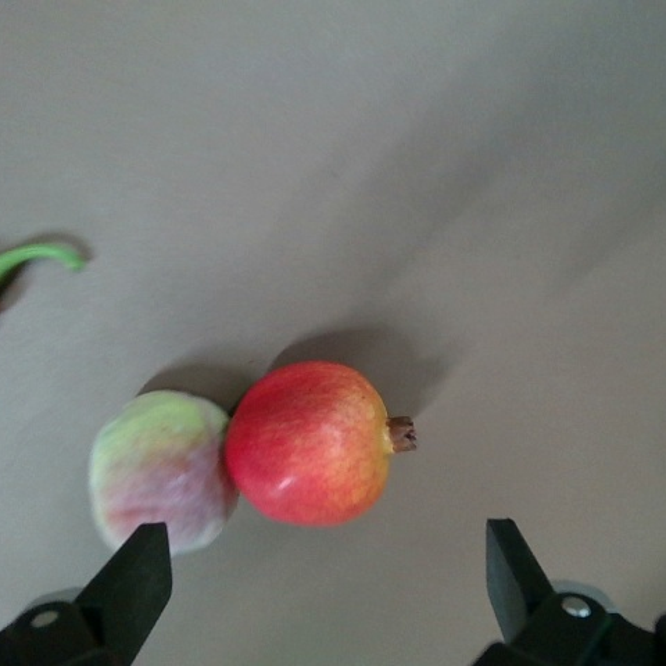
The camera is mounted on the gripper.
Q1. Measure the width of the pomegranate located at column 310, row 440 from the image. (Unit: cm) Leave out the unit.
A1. 7.5

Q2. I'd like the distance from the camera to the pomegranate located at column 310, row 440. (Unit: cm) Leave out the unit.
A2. 21.5

